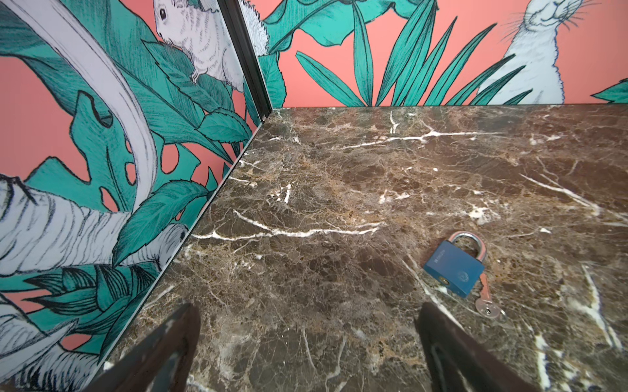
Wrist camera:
Order the surface at 236,65 and the silver key at 486,307 by distance to the camera: which is closest? Tell me briefly.
That would be the silver key at 486,307.
Quick one: depth of the black corner post at 248,57 (millimetres)? Tell me briefly.
505 mm or so.
Which is closer to where the photo was taken from, the surface at 170,343 or the surface at 513,348? Tell me briefly.
Looks like the surface at 170,343.
What distance separates the surface at 258,296 from the camera (millimetres)? Tell me briefly.
Its depth is about 268 mm.
